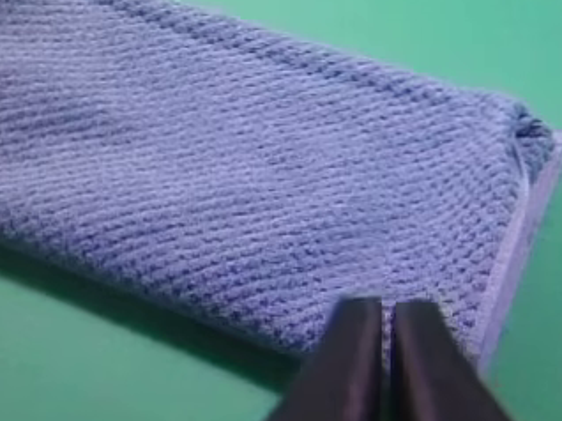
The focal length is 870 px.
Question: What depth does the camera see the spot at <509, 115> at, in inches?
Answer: 18.2 in

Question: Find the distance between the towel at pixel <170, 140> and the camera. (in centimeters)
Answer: 51.8 cm

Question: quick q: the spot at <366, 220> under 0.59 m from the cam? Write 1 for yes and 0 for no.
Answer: 1

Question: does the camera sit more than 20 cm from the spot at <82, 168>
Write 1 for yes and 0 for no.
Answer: 1

